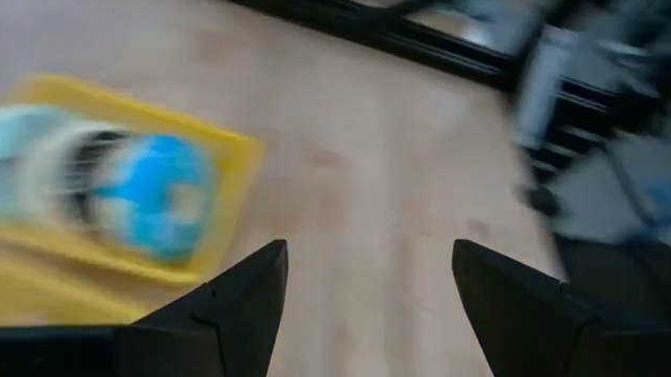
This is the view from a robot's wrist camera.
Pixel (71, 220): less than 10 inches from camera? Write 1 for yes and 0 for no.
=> 1
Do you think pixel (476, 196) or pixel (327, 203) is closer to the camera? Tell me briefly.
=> Of the two, pixel (476, 196) and pixel (327, 203), the one nearest the camera is pixel (327, 203).
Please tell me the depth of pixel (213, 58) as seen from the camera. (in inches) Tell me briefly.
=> From where the picture was taken, pixel (213, 58) is about 14.8 inches away.
